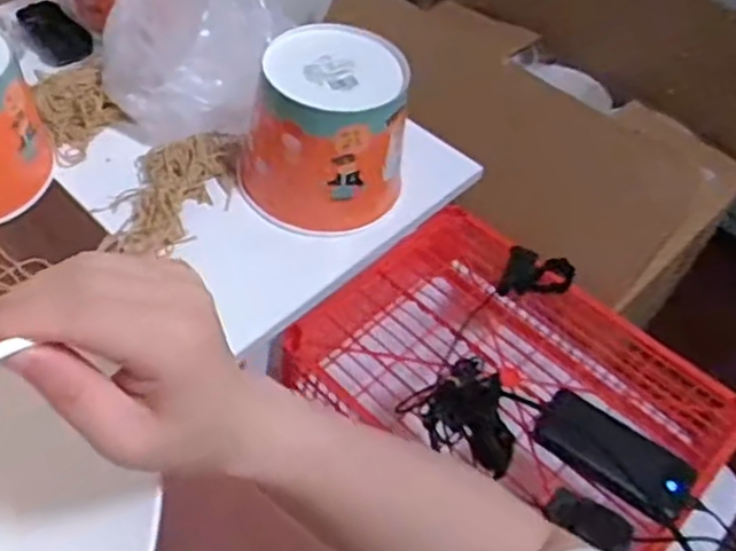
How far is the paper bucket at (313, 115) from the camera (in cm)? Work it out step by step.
Edges: (323, 23), (323, 234)
True size: about 19.3 cm
Apparent size = 234 - 23 = 211 px
Focal length: about 760 px
Distance = focal length * true size / apparent size = 760 * 19.3 / 211 = 69.5 cm
